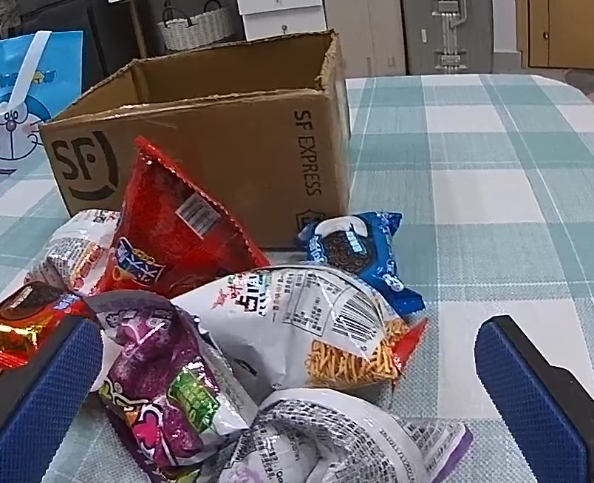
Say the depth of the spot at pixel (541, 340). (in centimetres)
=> 20.2cm
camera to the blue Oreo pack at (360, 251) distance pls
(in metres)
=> 0.240m
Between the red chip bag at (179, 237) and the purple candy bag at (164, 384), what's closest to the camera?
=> the purple candy bag
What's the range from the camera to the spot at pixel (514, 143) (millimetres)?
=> 375mm
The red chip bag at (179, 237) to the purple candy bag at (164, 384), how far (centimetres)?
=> 8.2cm
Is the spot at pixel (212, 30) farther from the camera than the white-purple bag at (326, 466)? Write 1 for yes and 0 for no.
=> 1
